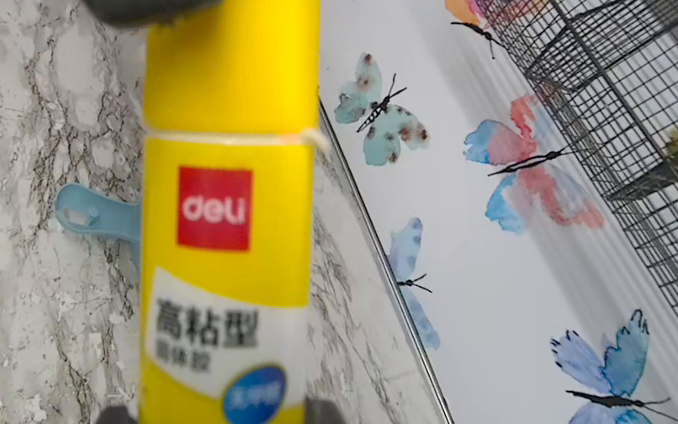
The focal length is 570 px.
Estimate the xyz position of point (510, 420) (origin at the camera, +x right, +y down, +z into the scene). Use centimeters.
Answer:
(16.1, 19.0, 67.0)

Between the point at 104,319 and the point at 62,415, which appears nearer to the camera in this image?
the point at 62,415

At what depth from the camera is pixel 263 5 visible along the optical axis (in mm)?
63

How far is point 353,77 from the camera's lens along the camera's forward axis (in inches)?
31.04

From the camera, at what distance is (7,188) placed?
0.385m

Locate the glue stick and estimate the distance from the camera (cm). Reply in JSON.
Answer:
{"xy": [226, 230], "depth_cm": 6.5}

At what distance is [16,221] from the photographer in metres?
0.380

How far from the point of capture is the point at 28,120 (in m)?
0.419

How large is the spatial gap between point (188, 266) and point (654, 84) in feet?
1.982

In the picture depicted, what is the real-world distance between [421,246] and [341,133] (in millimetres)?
178

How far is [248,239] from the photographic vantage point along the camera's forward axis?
2.59 inches

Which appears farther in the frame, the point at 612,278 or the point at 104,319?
the point at 612,278

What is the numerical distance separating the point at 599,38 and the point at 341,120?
31.6 centimetres

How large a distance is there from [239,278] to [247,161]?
1.3 centimetres

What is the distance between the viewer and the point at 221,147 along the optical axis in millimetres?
64

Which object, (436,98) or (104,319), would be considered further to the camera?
(436,98)

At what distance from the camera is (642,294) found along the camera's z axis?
23.84 inches

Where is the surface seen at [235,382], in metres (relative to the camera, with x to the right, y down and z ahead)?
(-0.013, 0.018, 0.068)
